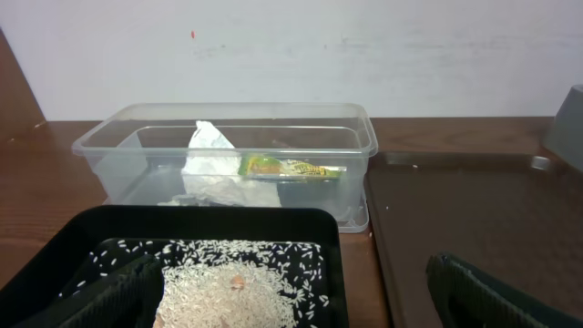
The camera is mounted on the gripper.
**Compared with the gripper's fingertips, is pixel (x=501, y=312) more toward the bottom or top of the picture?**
bottom

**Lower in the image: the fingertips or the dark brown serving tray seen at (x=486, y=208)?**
the fingertips

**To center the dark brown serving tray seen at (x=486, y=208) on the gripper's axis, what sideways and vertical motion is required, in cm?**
right by 23.9 cm, down by 13.5 cm

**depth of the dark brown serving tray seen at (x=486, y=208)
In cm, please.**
about 36.2 cm

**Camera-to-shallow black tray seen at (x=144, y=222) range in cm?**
about 32.3 cm

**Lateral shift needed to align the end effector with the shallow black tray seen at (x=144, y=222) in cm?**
left by 16.4 cm

